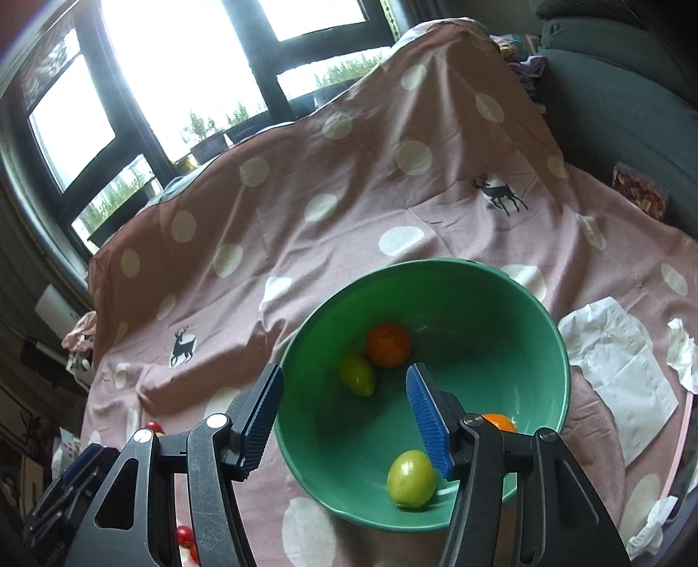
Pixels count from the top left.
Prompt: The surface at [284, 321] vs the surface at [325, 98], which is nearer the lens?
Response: surface at [284, 321]

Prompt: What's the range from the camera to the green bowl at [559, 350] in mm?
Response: 128

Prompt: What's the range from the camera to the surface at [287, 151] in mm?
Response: 492

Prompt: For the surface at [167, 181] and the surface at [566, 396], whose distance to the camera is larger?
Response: surface at [167, 181]

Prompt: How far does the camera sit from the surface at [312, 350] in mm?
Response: 223

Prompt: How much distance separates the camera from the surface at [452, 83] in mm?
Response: 349

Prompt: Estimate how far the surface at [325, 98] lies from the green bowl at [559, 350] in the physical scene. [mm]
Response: 1330

